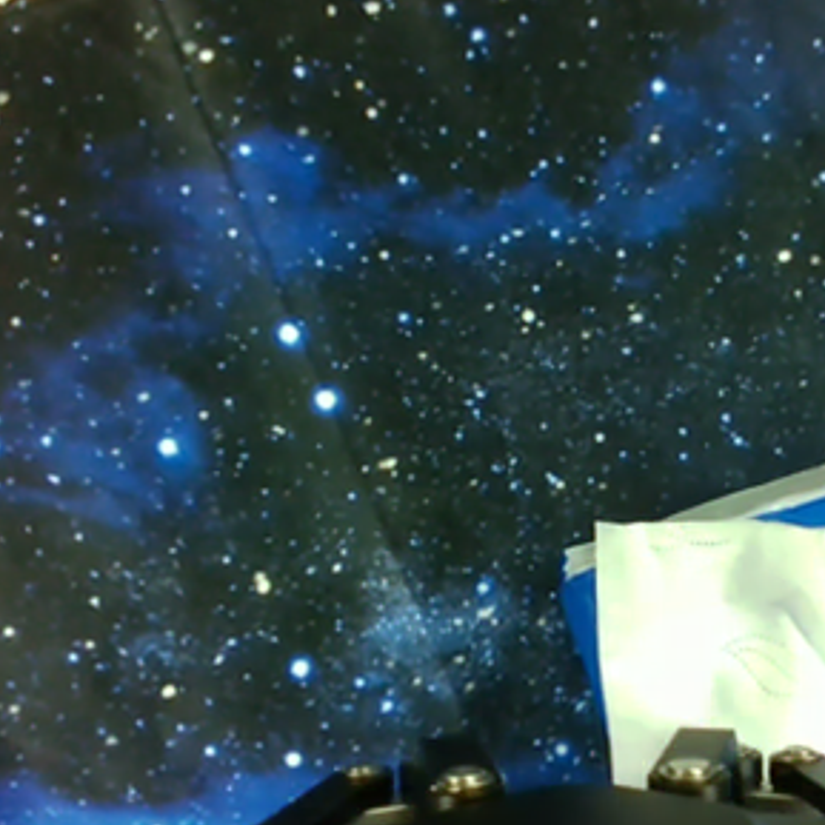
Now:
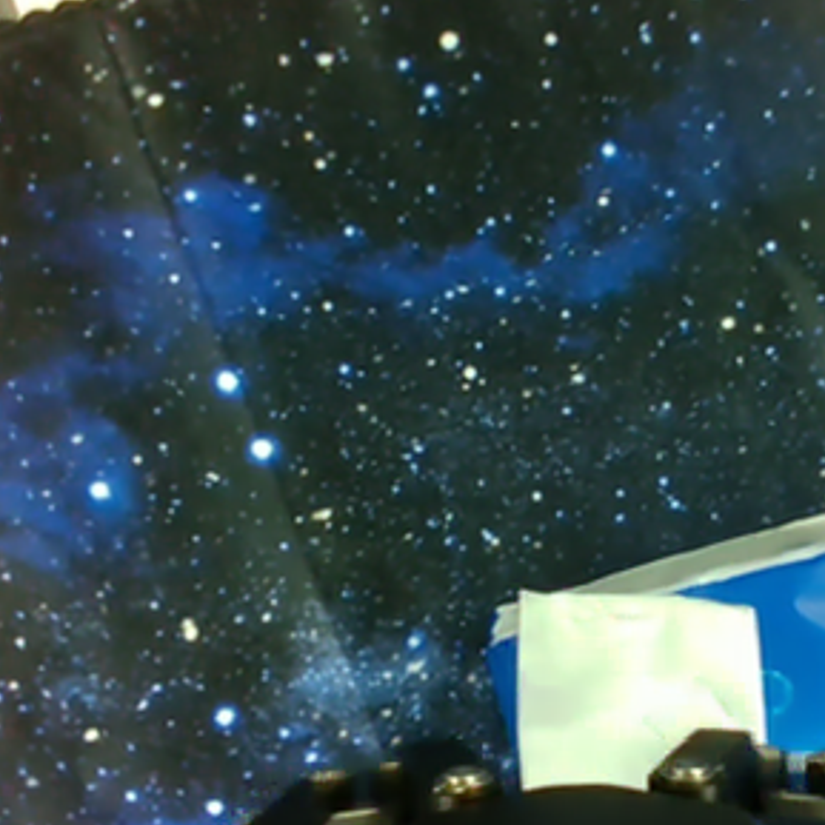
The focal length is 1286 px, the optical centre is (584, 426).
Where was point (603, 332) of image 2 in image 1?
[660, 270]
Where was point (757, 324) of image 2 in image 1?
[814, 255]
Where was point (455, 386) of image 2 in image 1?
[514, 330]
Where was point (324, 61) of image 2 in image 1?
[371, 9]
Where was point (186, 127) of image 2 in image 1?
[238, 81]
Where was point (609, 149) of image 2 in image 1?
[658, 86]
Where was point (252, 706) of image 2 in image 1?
[327, 657]
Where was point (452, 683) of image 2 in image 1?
[522, 628]
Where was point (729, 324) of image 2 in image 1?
[785, 256]
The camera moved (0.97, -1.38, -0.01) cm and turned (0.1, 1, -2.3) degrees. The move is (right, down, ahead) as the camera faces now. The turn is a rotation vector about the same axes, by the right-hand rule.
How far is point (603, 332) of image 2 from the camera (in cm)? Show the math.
Same point in image 1: (660, 270)
Lens distortion: small
Without the rotation = (660, 270) rotated by (-0.1, -1, 2.3) degrees = (644, 275)
Parallax in y = 275 - 332 = -57 px
Pixels from centre = 275 - 426 = -151 px
Depth = (focal length * move down - pixels from centre * move ahead) / parallax = (1286 * (-1.38) - (-151) * (-0.01)) / (-57) = (-1774.68 - 1.51) / (-57) = -1776.19 / (-57) = 31.2 cm
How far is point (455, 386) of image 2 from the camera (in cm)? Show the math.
Same point in image 1: (514, 330)
Lens distortion: small
Without the rotation = (514, 330) rotated by (-0.1, -1, 2.3) degrees = (495, 329)
Parallax in y = 329 - 386 = -57 px
Pixels from centre = 329 - 426 = -97 px
Depth = (focal length * move down - pixels from centre * move ahead) / parallax = (1286 * (-1.38) - (-97) * (-0.01)) / (-57) = (-1774.68 - 0.97) / (-57) = -1775.65 / (-57) = 31.2 cm
